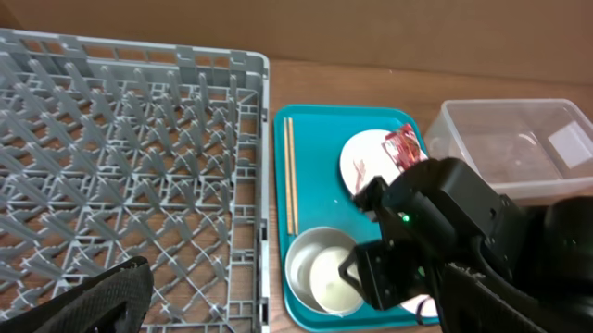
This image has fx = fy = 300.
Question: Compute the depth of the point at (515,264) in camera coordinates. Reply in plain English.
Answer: Roughly 0.204 m.

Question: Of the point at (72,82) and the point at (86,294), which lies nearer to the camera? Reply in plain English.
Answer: Closer: the point at (86,294)

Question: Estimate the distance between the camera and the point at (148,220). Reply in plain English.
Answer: Somewhere near 0.451 m.

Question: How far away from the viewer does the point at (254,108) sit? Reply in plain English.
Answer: 0.586 m or so.

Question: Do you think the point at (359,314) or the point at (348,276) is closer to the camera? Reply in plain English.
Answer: I'd say the point at (348,276).

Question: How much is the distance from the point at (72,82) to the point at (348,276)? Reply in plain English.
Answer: Roughly 0.561 m.

